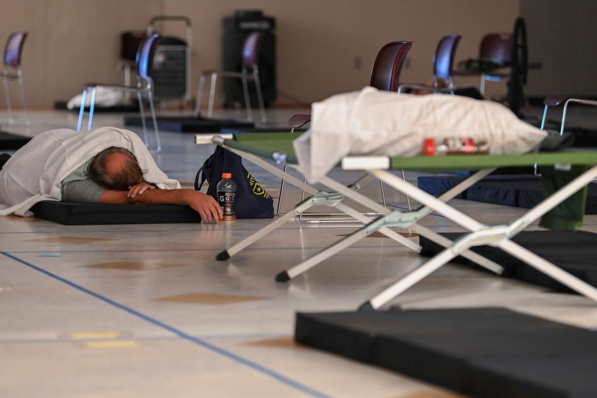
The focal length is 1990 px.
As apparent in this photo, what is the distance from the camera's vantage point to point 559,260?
210 inches

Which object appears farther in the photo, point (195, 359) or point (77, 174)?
point (77, 174)

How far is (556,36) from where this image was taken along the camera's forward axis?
2663 centimetres

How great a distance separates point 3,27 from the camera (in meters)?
24.0

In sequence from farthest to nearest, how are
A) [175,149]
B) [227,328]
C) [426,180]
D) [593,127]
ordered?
[593,127] → [175,149] → [426,180] → [227,328]

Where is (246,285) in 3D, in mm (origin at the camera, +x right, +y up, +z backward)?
(-136, -227, -5215)

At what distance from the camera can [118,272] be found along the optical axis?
219 inches

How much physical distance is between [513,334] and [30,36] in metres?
20.8

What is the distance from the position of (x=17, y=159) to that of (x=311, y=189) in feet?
7.20

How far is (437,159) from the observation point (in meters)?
4.51

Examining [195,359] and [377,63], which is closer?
[195,359]

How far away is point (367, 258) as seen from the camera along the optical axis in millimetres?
6065

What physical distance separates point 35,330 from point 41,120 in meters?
16.1

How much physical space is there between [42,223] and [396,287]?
3105mm

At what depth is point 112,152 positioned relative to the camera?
7371mm

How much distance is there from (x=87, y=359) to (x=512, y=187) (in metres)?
4.97

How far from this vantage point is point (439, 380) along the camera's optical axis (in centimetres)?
349

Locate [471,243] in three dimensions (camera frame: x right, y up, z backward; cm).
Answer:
(40, -10, -466)

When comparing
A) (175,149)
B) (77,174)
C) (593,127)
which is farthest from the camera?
(593,127)

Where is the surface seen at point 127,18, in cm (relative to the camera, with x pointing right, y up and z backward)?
(-212, 224, -2475)

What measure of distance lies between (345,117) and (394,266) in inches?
52.2

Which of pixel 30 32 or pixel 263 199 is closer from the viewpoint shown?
pixel 263 199

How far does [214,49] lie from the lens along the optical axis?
2518cm
